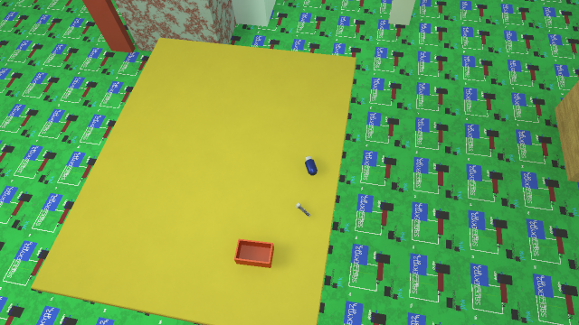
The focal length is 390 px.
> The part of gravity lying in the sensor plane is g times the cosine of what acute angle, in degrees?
59
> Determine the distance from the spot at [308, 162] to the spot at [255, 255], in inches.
10
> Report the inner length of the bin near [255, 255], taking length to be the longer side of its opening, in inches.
3
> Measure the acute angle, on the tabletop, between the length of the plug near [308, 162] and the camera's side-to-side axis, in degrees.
75
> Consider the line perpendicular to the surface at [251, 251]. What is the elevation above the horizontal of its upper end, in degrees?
88
